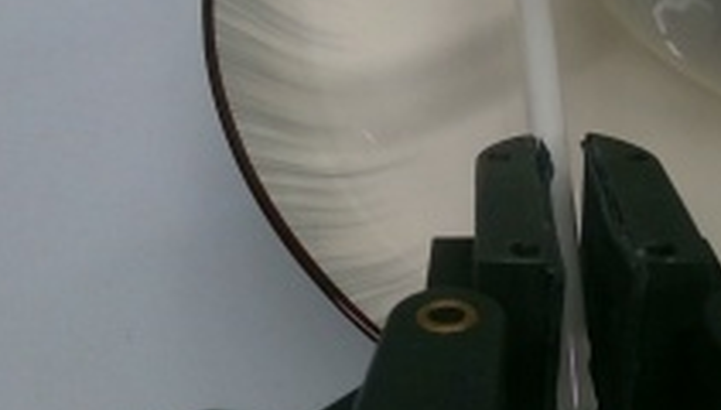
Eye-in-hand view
how much deeper in the frame is the plate @ [343, 56] than the thin white stick @ [538, 70]
Measure in centimetres. -> 2.3 centimetres
how much deeper in the frame is the spot at pixel [100, 278] than the spot at pixel [688, 11]
Measure in centimetres. -> 5.8 centimetres
how much deeper in the frame is the spot at pixel [493, 35] than the spot at pixel [480, 377]
Measure in centimetres. -> 8.5 centimetres
